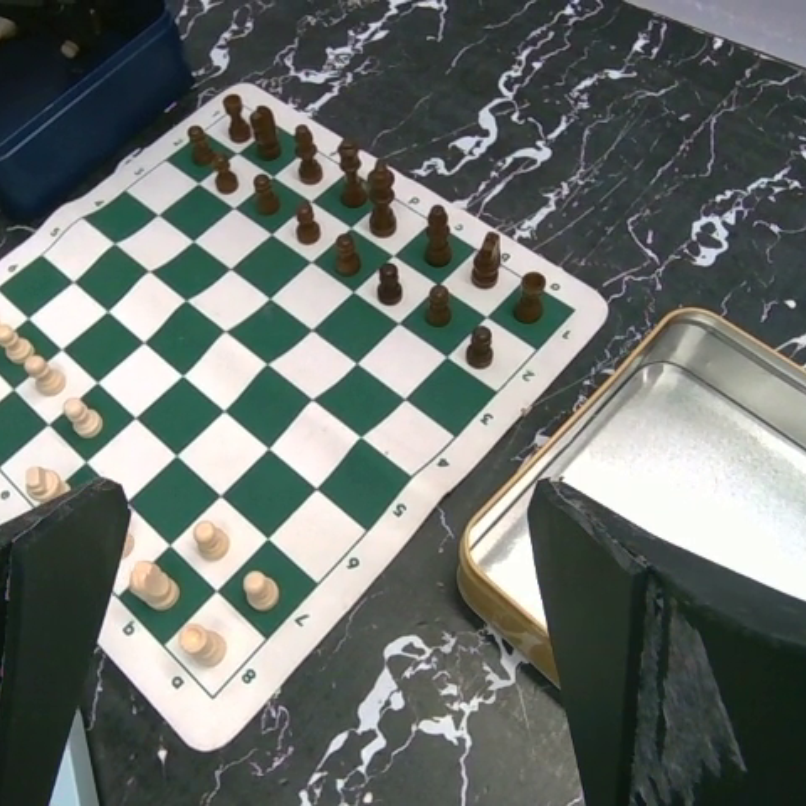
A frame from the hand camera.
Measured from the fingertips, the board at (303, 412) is 268 millimeters away.
